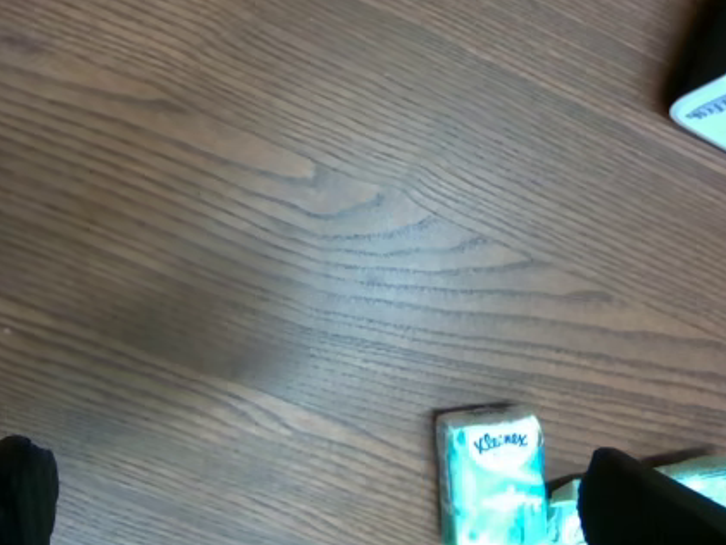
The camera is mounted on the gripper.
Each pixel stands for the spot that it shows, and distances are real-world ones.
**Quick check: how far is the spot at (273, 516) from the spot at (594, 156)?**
267 mm

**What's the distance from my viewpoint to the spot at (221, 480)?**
289 mm

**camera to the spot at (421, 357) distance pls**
311 mm

